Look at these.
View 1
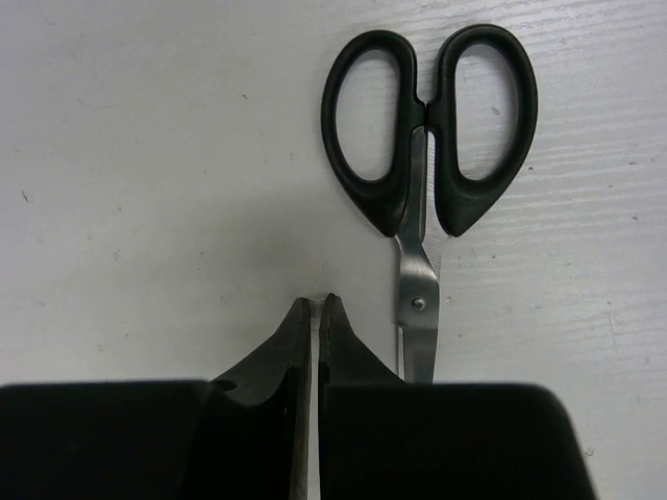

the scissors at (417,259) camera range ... 0.14 m
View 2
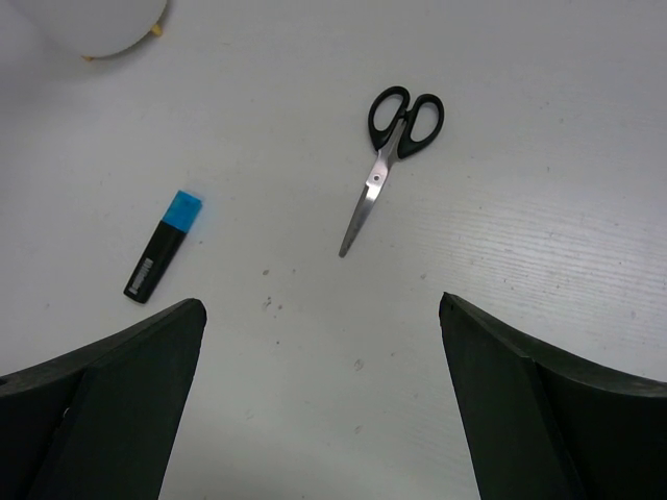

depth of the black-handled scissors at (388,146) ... 0.35 m
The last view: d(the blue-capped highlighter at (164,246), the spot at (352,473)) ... 0.24 m
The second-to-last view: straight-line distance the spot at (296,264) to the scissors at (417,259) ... 0.04 m
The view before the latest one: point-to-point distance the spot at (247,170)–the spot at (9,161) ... 0.09 m
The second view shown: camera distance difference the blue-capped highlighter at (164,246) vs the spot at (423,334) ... 0.05 m
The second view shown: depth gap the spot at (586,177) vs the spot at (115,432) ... 0.22 m
